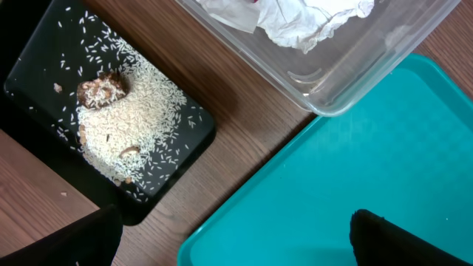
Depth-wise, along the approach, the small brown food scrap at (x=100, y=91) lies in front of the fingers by 8 inches.
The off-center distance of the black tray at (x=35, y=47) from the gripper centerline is 10 inches left.
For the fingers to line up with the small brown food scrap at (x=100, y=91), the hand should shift 6 inches left.
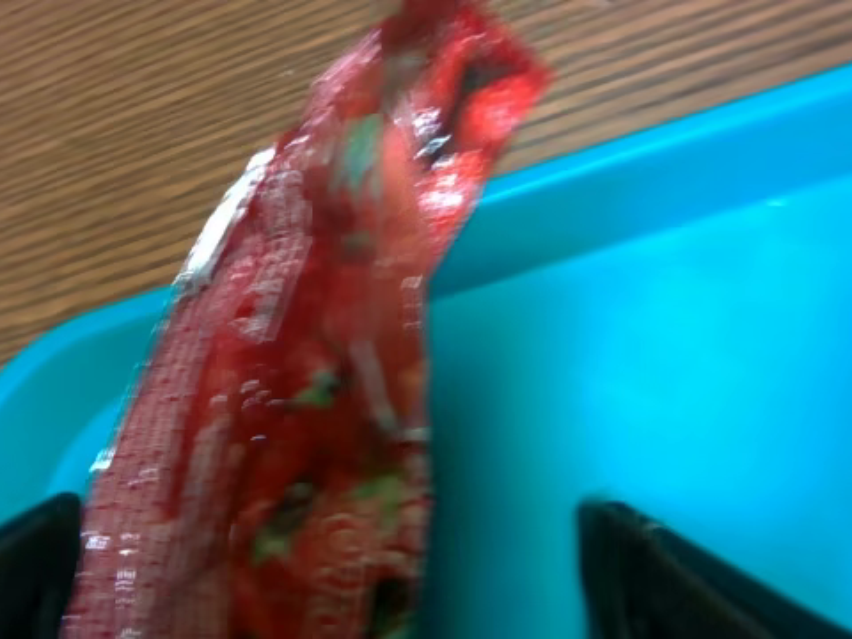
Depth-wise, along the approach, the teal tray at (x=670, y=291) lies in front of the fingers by 1 inch.
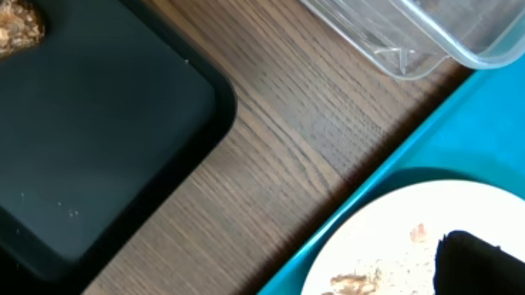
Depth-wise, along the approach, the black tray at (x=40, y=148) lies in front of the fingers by 7 inches.
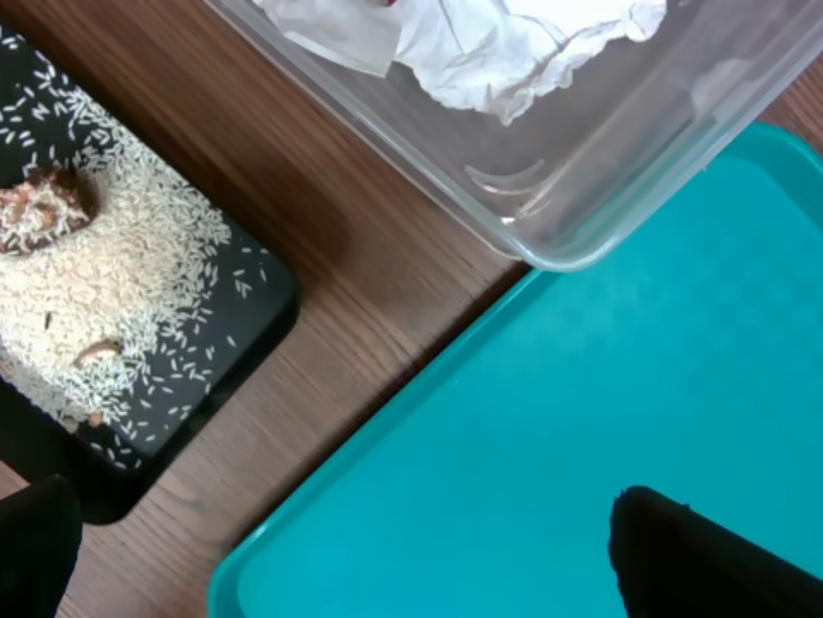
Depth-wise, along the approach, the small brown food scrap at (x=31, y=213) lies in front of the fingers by 8 inches.
